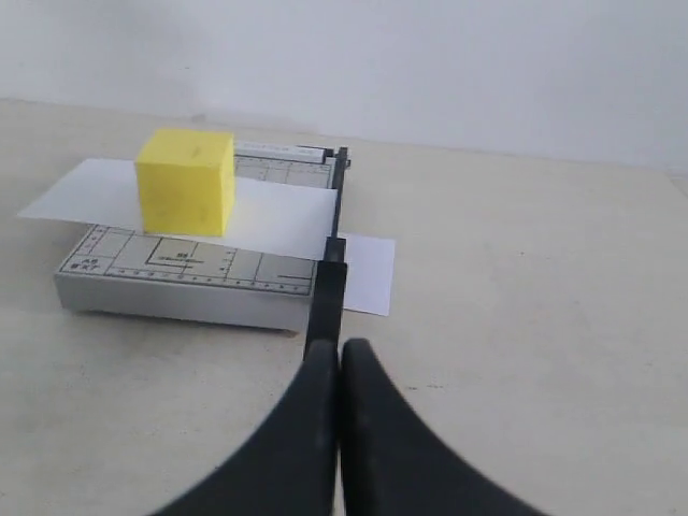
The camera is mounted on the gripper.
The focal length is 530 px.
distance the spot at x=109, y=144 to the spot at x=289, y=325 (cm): 37.0
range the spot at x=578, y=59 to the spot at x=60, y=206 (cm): 54.8
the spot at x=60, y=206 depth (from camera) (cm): 43.2
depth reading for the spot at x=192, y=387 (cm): 34.0
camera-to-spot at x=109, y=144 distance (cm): 61.1
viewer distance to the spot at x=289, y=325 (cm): 37.5
